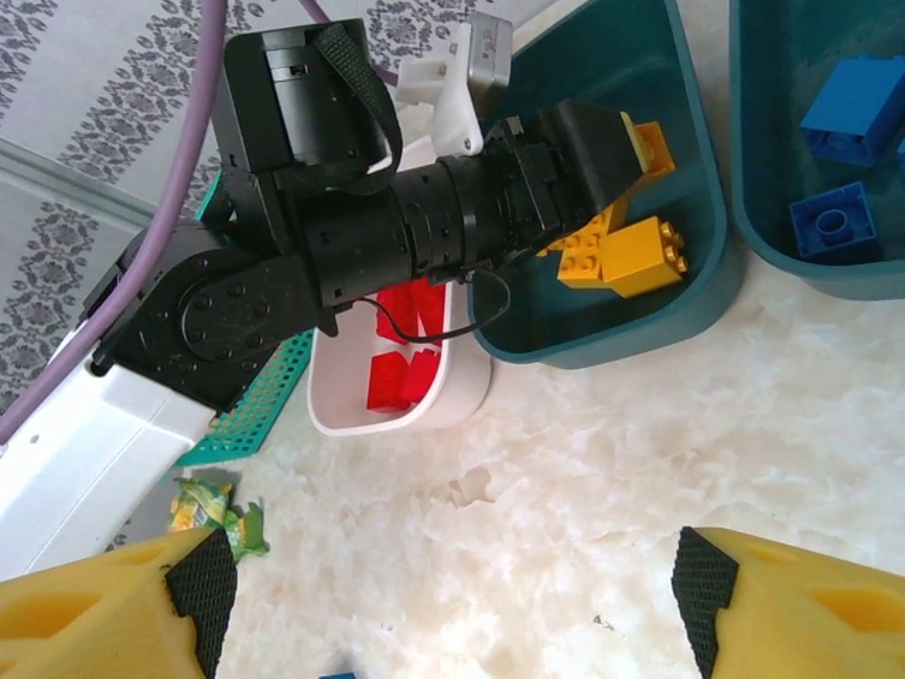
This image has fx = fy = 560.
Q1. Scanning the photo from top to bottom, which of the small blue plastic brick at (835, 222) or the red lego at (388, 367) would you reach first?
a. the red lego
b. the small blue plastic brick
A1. b

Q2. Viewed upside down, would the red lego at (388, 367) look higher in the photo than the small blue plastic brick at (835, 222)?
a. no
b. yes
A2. b

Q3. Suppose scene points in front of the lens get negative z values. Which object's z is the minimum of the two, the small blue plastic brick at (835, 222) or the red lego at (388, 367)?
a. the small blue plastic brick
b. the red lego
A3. b

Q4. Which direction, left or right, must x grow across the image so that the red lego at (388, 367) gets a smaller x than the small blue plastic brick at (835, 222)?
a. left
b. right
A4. b

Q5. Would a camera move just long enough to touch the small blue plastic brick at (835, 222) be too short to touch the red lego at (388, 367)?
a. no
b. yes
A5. b

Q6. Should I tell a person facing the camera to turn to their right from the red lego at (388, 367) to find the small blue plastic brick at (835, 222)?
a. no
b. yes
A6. a

